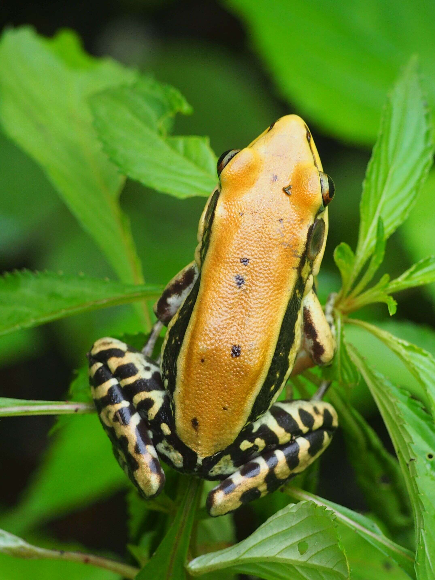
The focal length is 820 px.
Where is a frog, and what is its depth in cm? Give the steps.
Location: (232, 334)
Edges: (154, 497), (299, 117)
Apparent size = √((299 - 154)² + (497 - 117)²) = 407 px
Physical size ≈ 7.1 cm
Distance = focal length · physical size / apparent size = 820 · 7.1 / 407 = 14.3 cm
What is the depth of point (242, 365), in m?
0.138
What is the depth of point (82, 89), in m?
0.190
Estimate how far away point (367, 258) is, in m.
0.147
